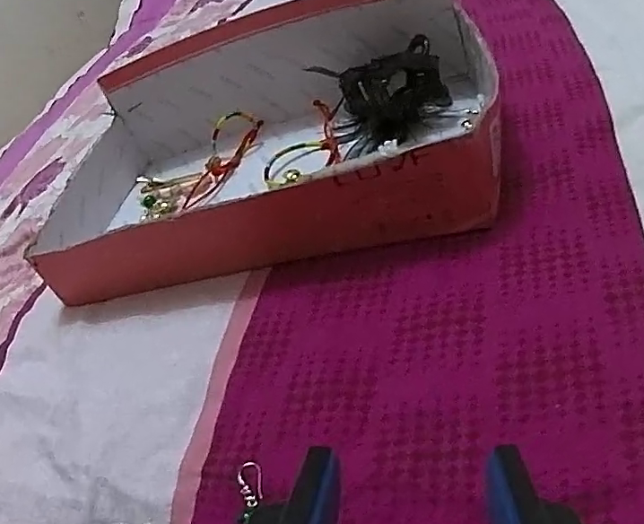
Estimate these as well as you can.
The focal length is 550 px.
the black hair clip at x=395, y=89 depth estimate (m)	0.306
depth reading for the spot at x=187, y=523 (m)	0.189
nearer of the spot at x=68, y=345 and the spot at x=338, y=316	spot at x=338, y=316
camera proximity the spot at x=109, y=239 vs the spot at x=306, y=372	spot at x=306, y=372
farther one between the spot at x=290, y=80 and the spot at x=321, y=401	spot at x=290, y=80
